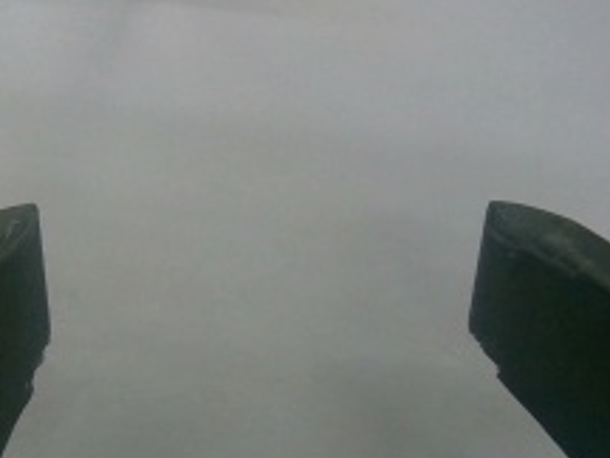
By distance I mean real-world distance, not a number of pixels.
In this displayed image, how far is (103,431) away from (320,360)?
0.045 metres

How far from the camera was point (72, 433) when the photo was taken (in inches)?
4.32

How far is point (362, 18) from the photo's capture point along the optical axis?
186mm

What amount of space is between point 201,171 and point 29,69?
0.188ft

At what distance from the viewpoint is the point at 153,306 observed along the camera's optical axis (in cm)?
12.6

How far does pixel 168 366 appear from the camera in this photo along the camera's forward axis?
0.120 m

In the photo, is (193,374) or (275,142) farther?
(275,142)

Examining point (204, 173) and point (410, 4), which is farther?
point (410, 4)

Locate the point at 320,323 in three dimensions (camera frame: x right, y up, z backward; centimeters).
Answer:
(0.3, -2.0, -13.0)

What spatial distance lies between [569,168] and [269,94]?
0.255 ft

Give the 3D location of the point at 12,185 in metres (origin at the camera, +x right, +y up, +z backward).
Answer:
(-0.069, 0.010, -0.137)

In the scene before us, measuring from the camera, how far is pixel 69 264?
0.128 m

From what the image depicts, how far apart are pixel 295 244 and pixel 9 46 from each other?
0.097 metres

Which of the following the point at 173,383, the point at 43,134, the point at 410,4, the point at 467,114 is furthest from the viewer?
the point at 410,4

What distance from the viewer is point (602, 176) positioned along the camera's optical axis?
165mm

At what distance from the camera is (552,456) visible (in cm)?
12.4

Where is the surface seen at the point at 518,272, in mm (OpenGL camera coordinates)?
(29, -6, -89)

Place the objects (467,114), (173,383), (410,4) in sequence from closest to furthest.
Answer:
(173,383)
(467,114)
(410,4)

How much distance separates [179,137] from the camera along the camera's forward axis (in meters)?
0.152

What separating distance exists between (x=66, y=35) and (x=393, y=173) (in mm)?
97

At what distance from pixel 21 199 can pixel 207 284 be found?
49 mm

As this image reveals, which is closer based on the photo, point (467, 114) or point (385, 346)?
point (385, 346)

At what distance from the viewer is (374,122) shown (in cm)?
16.4
